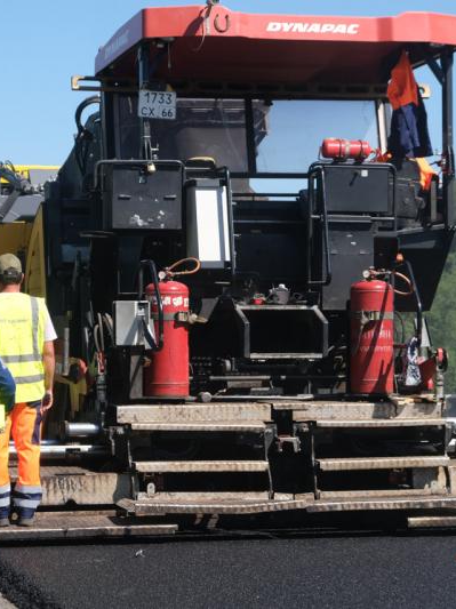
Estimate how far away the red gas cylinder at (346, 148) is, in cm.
877.3
